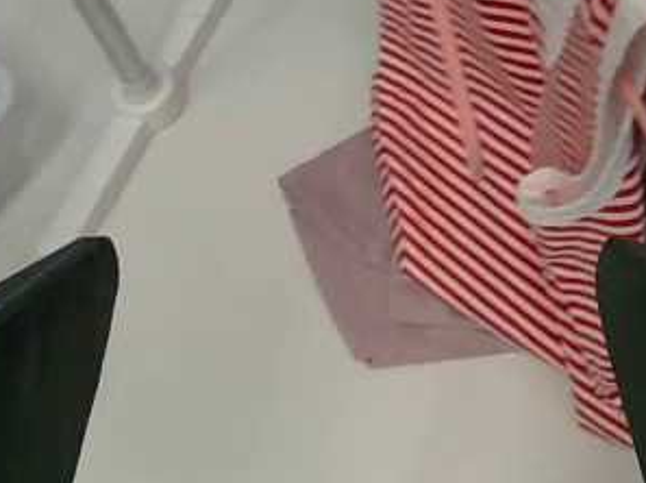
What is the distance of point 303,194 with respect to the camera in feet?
2.160

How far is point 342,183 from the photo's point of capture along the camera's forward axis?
0.655 m

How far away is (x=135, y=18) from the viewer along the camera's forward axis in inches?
31.34

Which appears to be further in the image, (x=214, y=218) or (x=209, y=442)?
(x=214, y=218)

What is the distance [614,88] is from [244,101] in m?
0.474

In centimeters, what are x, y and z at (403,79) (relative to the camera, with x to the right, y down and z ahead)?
(5.8, -11.6, 59.9)

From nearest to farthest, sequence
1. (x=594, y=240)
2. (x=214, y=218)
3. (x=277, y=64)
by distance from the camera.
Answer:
(x=594, y=240) → (x=214, y=218) → (x=277, y=64)

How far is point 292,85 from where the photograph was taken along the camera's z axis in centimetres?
71.6

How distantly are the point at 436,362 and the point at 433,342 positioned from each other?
13mm

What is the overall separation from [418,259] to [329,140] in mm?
150

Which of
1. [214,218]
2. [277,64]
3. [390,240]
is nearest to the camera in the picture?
[390,240]

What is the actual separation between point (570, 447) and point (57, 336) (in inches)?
18.29

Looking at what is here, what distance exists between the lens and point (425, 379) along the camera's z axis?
0.575 meters

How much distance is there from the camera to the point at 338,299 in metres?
0.614

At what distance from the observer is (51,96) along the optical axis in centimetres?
77.1

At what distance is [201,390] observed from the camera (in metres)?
0.608

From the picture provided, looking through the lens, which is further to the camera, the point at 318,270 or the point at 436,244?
the point at 318,270

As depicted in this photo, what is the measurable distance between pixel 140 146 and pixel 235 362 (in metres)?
0.212

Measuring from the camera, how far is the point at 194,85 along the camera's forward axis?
0.740 m

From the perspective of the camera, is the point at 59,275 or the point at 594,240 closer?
the point at 59,275

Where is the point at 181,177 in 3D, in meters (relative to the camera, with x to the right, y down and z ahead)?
(-0.114, -0.053, 0.697)

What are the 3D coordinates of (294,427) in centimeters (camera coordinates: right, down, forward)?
(-1.8, 12.1, 58.1)

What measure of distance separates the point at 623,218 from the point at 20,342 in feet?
0.948
